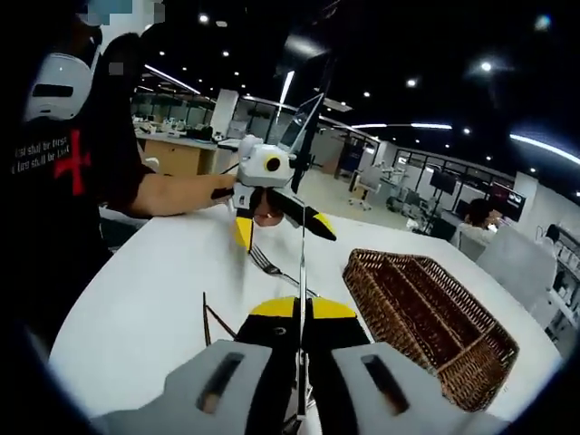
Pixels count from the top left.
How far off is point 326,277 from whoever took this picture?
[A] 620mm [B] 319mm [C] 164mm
B
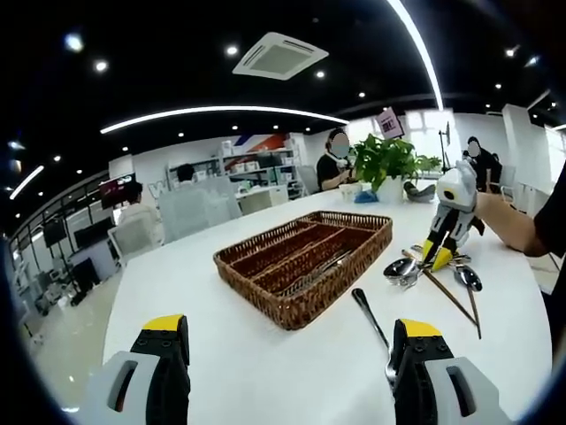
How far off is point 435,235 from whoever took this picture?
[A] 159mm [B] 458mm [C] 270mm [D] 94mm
C
